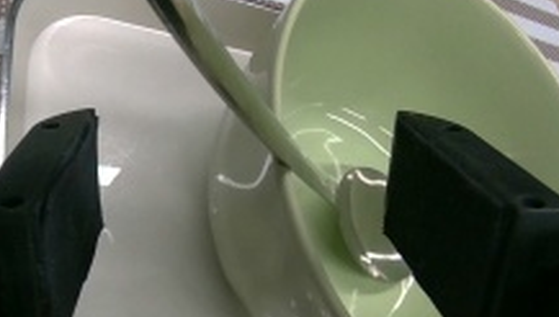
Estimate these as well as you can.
Does the gap between the lens and the spot at pixel 21,199 exceed 50 millimetres? True or false?
True.
Does the gap between the lens and the spot at pixel 91,6 exceed 300 millimetres? True or false?
False.
Does the gap between the lens and the spot at pixel 413,1 exceed 200 millimetres? True or false?
False.
Does the gap between the lens and the spot at pixel 189,256 exceed 96 millimetres? True or false?
True.
Does the gap between the lens and the spot at pixel 109,248 exceed 60 millimetres? True or false?
True.
